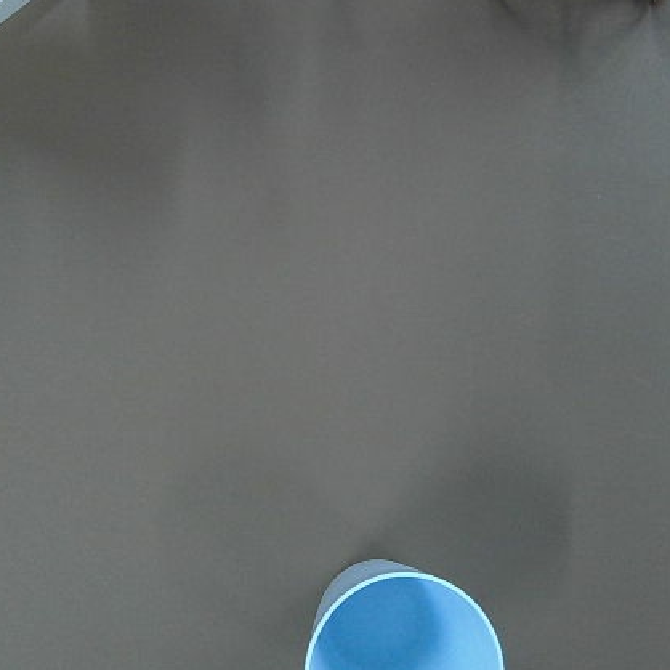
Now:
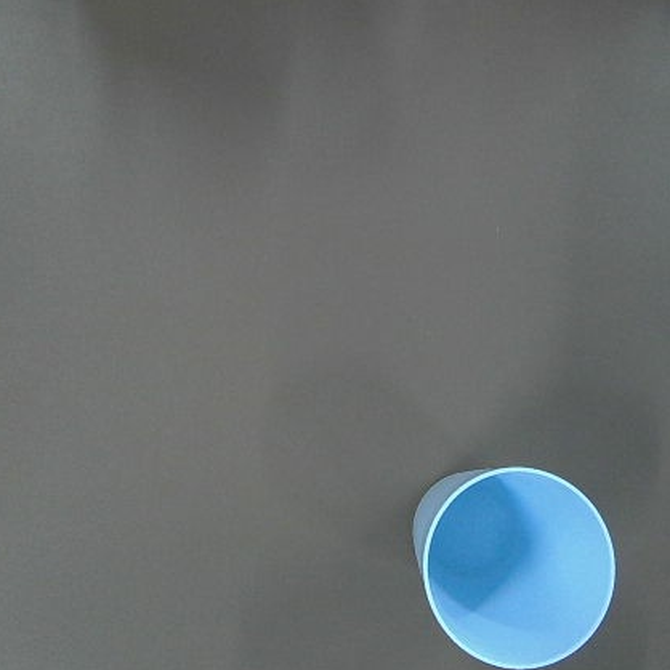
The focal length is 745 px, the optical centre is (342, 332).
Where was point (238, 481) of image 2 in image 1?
[134, 581]
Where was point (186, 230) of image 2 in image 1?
[76, 321]
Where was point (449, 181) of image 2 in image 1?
[347, 261]
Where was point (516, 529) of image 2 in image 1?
[425, 618]
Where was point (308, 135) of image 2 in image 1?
[201, 219]
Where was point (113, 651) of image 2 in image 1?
out of view
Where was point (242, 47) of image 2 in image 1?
[131, 132]
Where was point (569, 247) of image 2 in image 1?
[471, 323]
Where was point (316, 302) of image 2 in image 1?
[212, 390]
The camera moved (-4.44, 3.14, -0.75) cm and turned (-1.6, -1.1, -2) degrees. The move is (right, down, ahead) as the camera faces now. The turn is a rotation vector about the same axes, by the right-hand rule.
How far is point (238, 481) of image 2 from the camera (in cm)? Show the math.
Same point in image 1: (134, 581)
Lens distortion: small
With the camera's turn undone = (134, 581) rotated by (1.6, 1.1, 2) degrees = (143, 550)
Parallax in x = 143 - 238 = -95 px
Pixels from centre = 143 - 342 = -199 px
Depth = (focal length * move right - pixels from centre * move ahead) / parallax = (745 * (-4.44) - (-199) * (-0.75)) / (-95) = (-3307.8 - 149.25) / (-95) = -3457.05 / (-95) = 36.4 cm
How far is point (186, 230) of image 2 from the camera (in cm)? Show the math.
Same point in image 1: (76, 321)
Lens distortion: small
With the camera's turn undone = (76, 321) rotated by (1.6, 1.1, 2) degrees = (93, 291)
Parallax in x = 93 - 186 = -93 px
Pixels from centre = 93 - 342 = -249 px
Depth = (focal length * move right - pixels from centre * move ahead) / parallax = (745 * (-4.44) - (-249) * (-0.75)) / (-93) = (-3307.8 - 186.75) / (-93) = -3494.55 / (-93) = 37.6 cm
